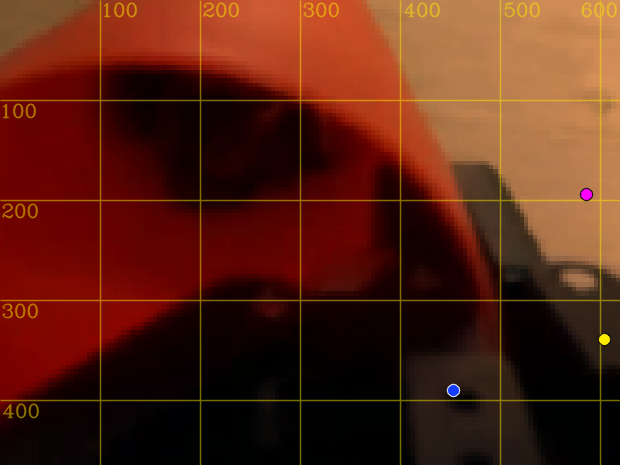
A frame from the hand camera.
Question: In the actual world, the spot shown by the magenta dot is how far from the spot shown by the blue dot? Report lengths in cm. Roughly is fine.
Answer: Somewhere around 26 centimeters.

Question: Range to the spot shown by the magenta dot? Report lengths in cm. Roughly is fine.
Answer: Around 35 centimeters.

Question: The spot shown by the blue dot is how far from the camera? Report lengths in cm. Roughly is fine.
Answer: Depth: 10 centimeters.

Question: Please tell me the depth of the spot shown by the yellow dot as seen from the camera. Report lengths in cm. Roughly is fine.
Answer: 12 centimeters from the camera.

